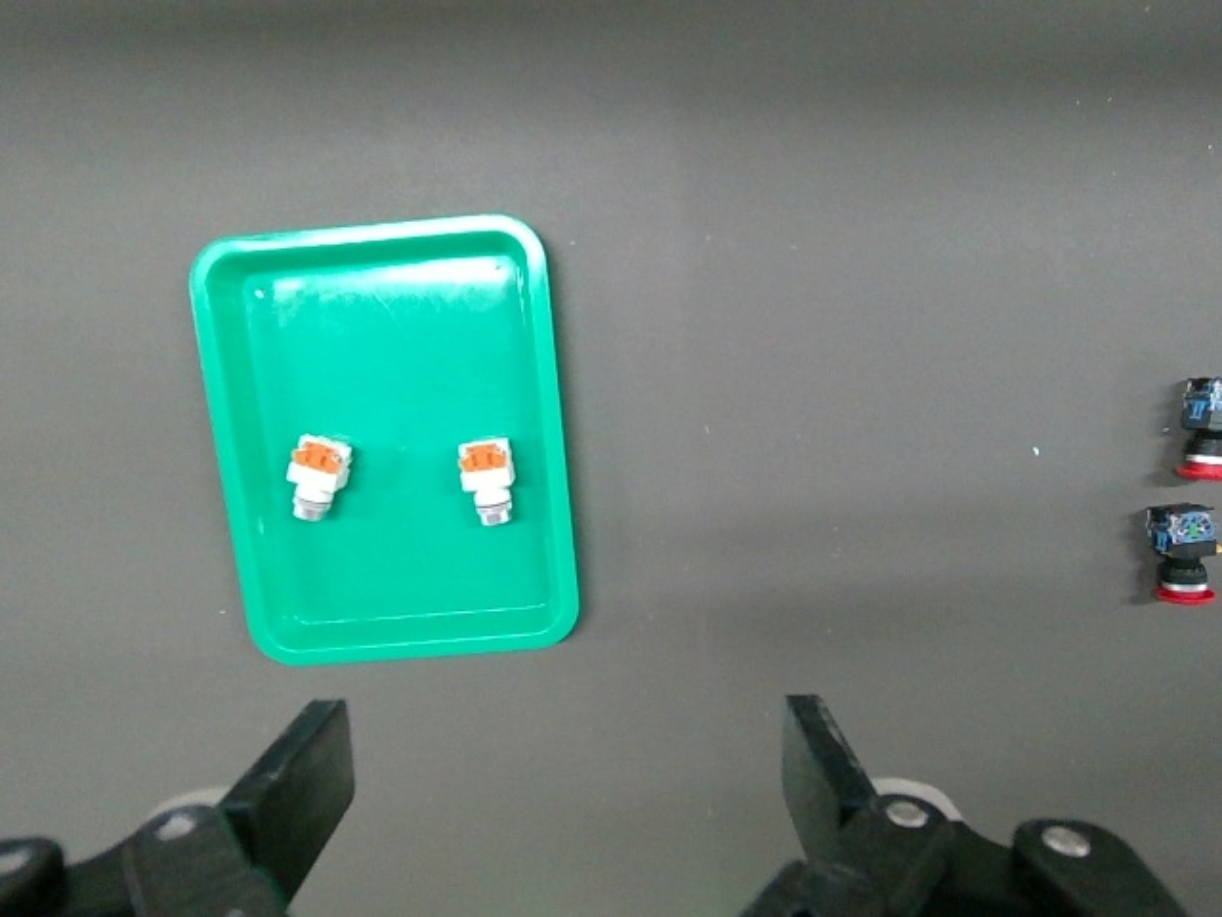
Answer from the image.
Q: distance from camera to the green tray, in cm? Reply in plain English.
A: The depth of the green tray is 57.4 cm.
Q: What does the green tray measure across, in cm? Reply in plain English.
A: The real width of the green tray is roughly 26.6 cm.
